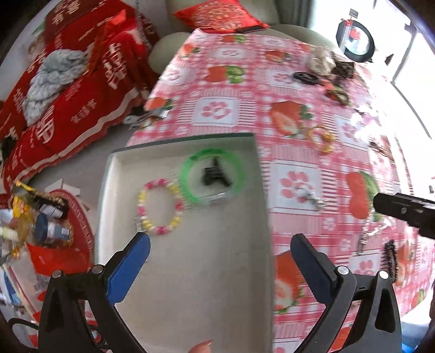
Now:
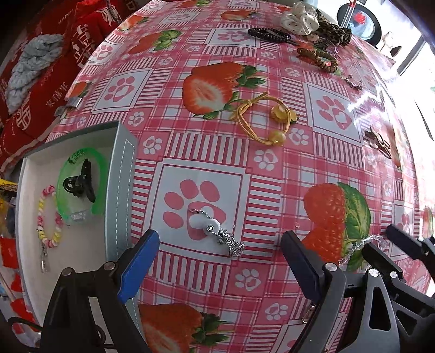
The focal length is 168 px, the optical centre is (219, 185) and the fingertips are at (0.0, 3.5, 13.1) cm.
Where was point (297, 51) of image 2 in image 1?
[325, 91]
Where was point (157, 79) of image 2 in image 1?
[247, 108]
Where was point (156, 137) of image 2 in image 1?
[264, 147]
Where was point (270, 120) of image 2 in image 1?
[322, 139]
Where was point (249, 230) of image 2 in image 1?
[324, 196]
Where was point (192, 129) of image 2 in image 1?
[284, 143]
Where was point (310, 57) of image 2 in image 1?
[332, 94]
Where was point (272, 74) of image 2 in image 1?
[316, 110]
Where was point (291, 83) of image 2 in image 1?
[327, 116]
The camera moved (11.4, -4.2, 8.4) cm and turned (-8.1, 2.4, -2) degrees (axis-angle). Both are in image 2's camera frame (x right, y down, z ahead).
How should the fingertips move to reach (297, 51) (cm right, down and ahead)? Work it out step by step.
Match in image 1: (325, 91)
Lens distortion: too large to triangulate
Depth by eye ≈ 15.4 cm
Right of the camera ≈ 10.6 cm
Down from the camera ≈ -18.2 cm
Offset = (right, down, depth) − fingertips = (10.6, -18.2, 15.4) − (0.0, 3.5, 13.1) = (10.6, -21.7, 2.3) cm
Is that point where the fingertips would close? no
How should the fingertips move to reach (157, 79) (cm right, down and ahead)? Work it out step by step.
Match in image 1: (247, 108)
Lens distortion: too large to triangulate
Depth by eye ≈ 15.6 cm
Right of the camera ≈ -7.1 cm
Down from the camera ≈ -12.3 cm
Offset = (right, down, depth) − fingertips = (-7.1, -12.3, 15.6) − (0.0, 3.5, 13.1) = (-7.1, -15.8, 2.5) cm
Is that point where the fingertips would close? no
